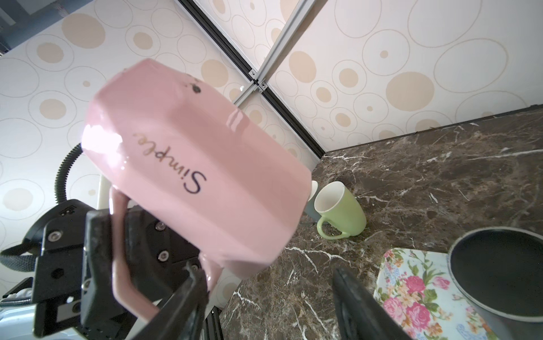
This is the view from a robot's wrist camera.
1. From the wrist camera's view, which side of the black mug @ 495,261 faces toward the gripper: right or left?
left
2. If I tell someone to run a cable straight from the camera to one object, which needs less cable, the pink mug @ 183,155 or the black mug @ 495,261?
the pink mug
3. Coming at the black mug @ 495,261 from the same side as the pale green mug @ 338,207: is that the right or left in the camera image?
left
4. Along the image's horizontal, which way should someone push the pink mug @ 183,155 to move it toward the pale green mug @ 338,207, left or right?
right
5. Which direction of camera yaw, left or right, would take the floral tray @ 415,293 farther from the middle of the image?
left
6. If a cord tied at the lens exactly reached the pink mug @ 183,155, would it be too short for the black mug @ 495,261?
yes
